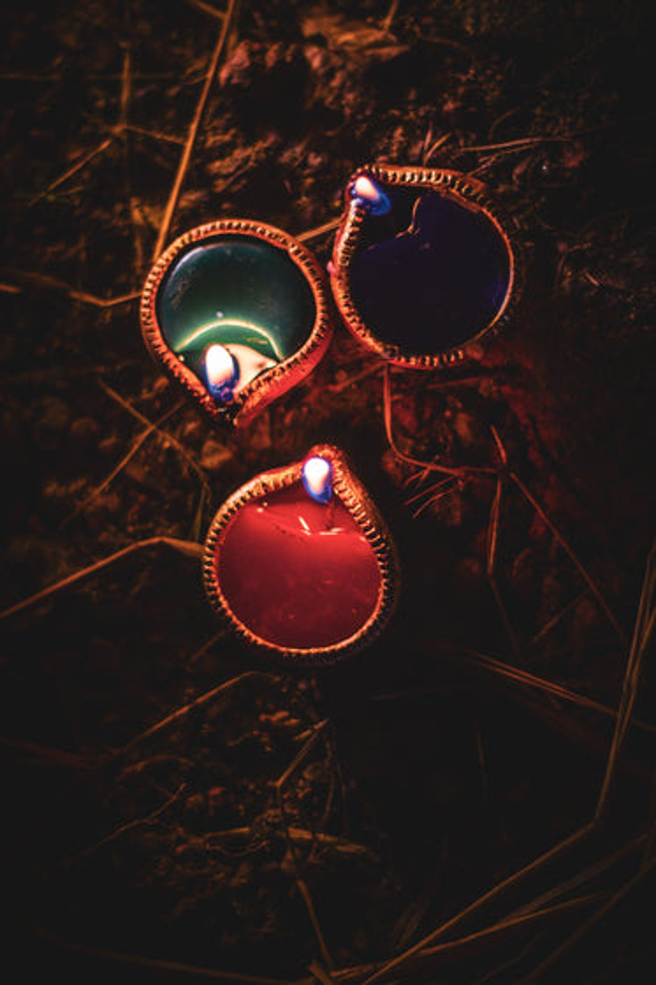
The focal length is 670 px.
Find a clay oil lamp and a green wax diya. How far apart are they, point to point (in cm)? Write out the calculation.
Clay oil lamp: pixel (303, 561), depth ≈ 20.0 cm
Green wax diya: pixel (236, 315), depth ≈ 20.9 cm
Offset in the image plane ≈ 7.9 cm
Depth offset = 20.9 − 20.0 = 0.9 cm
Distance = √(offset in the image plane² + depth offset²) = √(7.9² + 0.9²) = 8.0 cm
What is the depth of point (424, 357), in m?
0.20
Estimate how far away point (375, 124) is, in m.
0.23
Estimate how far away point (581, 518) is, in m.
0.22
